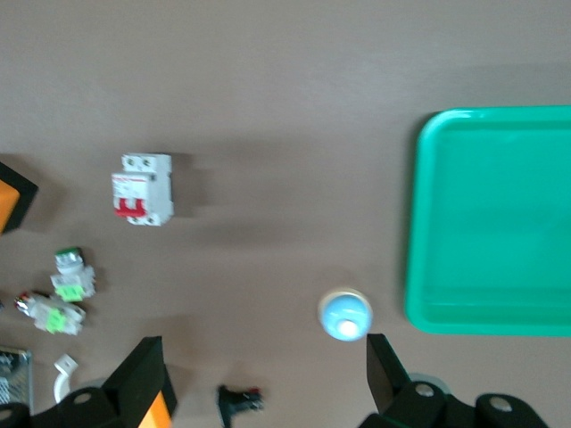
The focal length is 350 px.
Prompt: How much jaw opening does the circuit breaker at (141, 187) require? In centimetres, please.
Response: About 6.3 centimetres.

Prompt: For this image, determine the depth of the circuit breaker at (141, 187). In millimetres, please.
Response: About 354 millimetres.

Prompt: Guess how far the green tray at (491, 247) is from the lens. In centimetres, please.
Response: About 41.4 centimetres.

